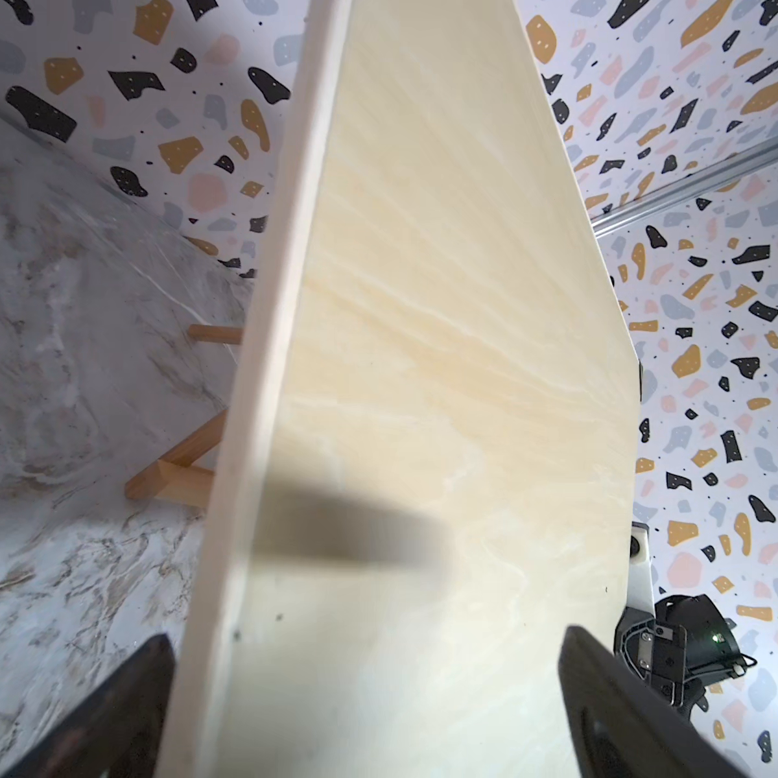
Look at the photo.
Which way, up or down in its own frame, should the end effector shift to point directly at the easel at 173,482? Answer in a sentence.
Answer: To aim directly at the easel at 173,482, the end effector must shift, in its own frame, down.
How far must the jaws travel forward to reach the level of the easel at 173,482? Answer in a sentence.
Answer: The forward distance from the fingertips along the gripper's axis to the easel at 173,482 is 9 inches.
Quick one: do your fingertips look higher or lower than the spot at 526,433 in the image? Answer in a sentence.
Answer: The fingertips are lower in the image.
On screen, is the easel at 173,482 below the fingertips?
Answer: No.
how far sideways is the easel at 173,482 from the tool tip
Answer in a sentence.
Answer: The sideways correction needed to align the end effector with the easel at 173,482 is 7 inches left.
